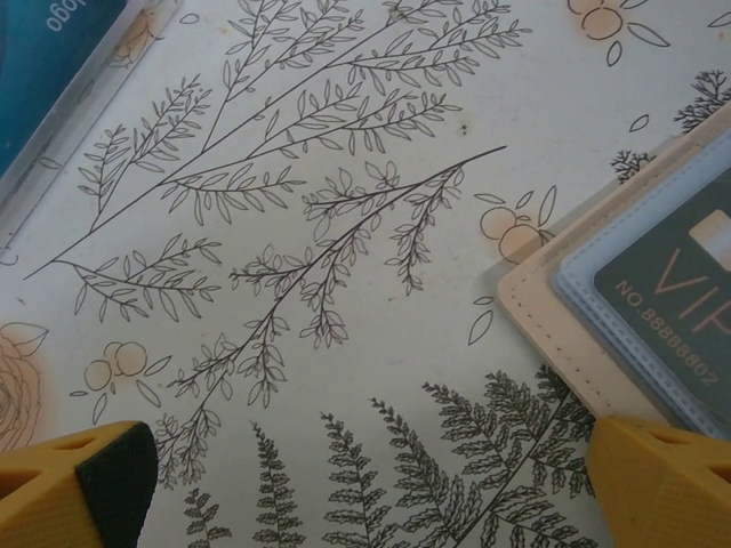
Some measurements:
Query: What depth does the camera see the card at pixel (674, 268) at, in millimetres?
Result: 92
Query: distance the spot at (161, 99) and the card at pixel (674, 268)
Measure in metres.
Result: 0.140
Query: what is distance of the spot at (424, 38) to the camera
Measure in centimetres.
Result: 12.2
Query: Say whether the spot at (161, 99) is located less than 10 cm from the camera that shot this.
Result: no
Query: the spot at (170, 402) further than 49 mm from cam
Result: yes
